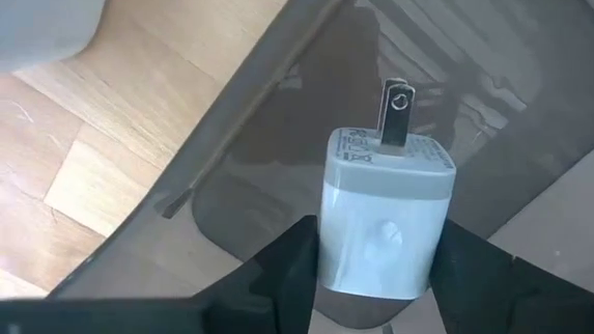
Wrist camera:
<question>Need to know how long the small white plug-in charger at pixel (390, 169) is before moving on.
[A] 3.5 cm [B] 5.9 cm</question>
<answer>B</answer>
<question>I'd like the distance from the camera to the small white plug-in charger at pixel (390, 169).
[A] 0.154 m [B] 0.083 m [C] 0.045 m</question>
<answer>B</answer>
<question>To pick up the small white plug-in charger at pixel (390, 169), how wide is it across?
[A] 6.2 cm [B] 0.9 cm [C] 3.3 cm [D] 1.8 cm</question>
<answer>C</answer>
